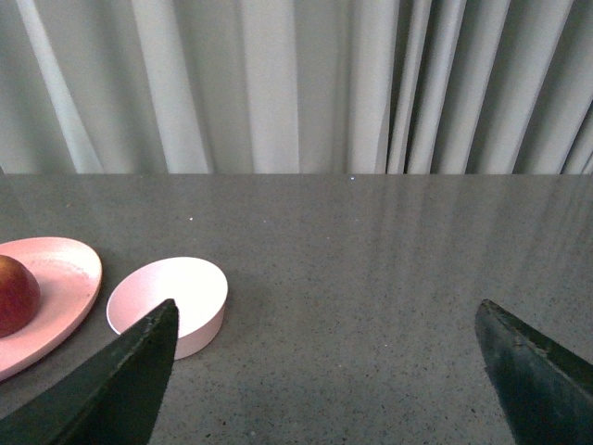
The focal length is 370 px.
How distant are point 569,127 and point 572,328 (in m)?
0.423

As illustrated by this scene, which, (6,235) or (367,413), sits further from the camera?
(6,235)

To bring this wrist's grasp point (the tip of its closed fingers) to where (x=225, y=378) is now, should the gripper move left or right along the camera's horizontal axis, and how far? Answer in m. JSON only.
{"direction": "left", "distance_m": 0.075}

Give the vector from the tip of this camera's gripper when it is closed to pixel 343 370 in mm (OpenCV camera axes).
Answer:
(37, 116, 256)

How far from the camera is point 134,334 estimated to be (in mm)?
82

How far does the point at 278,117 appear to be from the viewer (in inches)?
26.36

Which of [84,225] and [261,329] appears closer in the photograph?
[261,329]

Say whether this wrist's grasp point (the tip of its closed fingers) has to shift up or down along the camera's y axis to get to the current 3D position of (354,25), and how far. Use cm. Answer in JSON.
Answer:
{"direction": "up", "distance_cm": 34.3}

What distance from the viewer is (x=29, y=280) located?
400 mm

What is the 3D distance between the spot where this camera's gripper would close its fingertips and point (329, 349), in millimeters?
295

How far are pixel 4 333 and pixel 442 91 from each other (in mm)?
683

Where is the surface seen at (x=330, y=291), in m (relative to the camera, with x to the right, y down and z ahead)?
(0.041, 0.079, 0.449)

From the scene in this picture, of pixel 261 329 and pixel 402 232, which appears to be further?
pixel 402 232

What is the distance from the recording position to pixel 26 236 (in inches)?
21.80

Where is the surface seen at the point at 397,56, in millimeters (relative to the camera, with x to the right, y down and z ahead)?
(164, -280, 600)

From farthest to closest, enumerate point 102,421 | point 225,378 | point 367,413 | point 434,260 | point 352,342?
point 434,260
point 352,342
point 225,378
point 367,413
point 102,421

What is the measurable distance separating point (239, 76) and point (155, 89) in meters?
0.151

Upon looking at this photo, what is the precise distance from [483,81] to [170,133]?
1.830 ft

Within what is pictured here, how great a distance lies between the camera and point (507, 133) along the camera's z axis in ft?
2.194

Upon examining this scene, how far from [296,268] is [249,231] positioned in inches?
4.49

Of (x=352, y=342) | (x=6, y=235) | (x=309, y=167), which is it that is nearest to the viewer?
(x=352, y=342)

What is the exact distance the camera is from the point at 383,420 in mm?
314

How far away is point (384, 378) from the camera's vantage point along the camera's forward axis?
348 mm

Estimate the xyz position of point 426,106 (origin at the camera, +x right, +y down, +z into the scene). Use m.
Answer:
(0.225, -0.210, 0.638)

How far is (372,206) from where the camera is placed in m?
0.633

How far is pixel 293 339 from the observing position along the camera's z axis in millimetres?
387

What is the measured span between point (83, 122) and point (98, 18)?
7.16 inches
